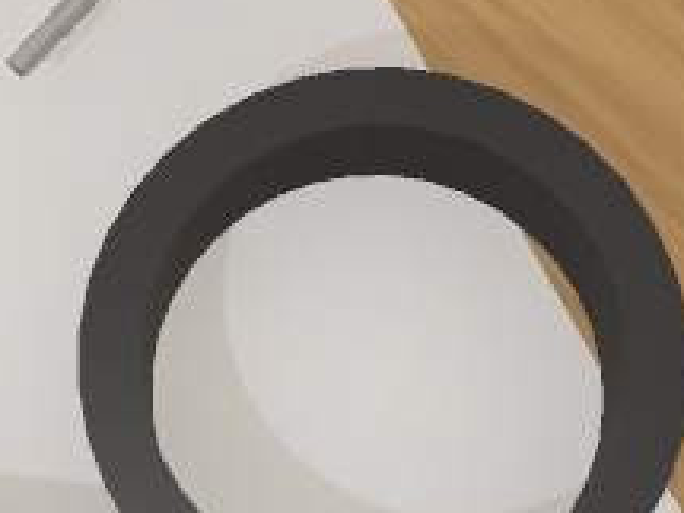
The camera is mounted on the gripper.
**Question:** From this vantage point, how far off is point (641, 463)?
(A) 19 centimetres
(B) 29 centimetres
**Answer:** B

**Question:** Estimate how far from the lens point (1, 58) is.
(A) 71 centimetres
(B) 33 centimetres
(C) 7 centimetres
(D) 15 centimetres
**Answer:** B

**Question:** How far into the scene is point (415, 90), counting from the camera?
(A) 30 centimetres
(B) 19 centimetres
(C) 48 centimetres
**Answer:** A

**Question:** Calculate the distance from point (641, 463) to point (170, 4).
(A) 24 centimetres
(B) 50 centimetres
(C) 12 centimetres
**Answer:** C

